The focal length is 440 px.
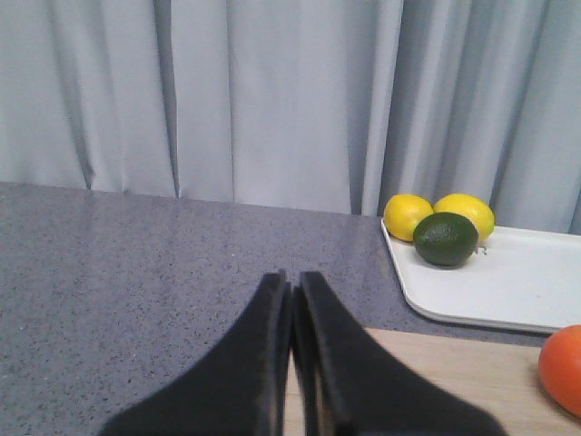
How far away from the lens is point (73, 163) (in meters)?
0.692

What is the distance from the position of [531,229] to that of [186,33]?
618 mm

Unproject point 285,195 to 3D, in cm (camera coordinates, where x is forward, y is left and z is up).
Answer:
(71.1, 0.9, 0.3)

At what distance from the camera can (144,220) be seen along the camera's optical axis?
0.620 metres

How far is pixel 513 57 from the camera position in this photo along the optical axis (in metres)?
0.641

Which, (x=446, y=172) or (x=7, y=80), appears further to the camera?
(x=446, y=172)

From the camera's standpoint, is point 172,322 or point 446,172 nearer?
point 172,322

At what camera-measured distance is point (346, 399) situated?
0.208ft

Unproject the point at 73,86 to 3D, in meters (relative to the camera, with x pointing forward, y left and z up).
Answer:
(0.653, 0.316, 0.161)

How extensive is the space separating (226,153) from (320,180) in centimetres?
15.1

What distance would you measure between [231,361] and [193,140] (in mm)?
625

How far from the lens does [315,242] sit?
601mm

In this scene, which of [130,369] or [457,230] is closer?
[130,369]

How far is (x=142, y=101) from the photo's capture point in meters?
0.651

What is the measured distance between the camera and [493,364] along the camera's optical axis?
370 millimetres

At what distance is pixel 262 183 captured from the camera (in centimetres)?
70.7

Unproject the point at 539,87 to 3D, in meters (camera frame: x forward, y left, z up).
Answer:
(0.680, -0.376, 0.167)

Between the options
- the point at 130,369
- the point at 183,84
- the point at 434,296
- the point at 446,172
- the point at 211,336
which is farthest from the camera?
the point at 446,172

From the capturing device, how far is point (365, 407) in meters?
0.062

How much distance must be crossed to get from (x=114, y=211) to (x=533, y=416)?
0.550 meters

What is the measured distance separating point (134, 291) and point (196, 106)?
307 millimetres

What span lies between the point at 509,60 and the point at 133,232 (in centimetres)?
57.3

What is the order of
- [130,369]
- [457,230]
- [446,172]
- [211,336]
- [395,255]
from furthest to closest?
[446,172]
[395,255]
[457,230]
[211,336]
[130,369]
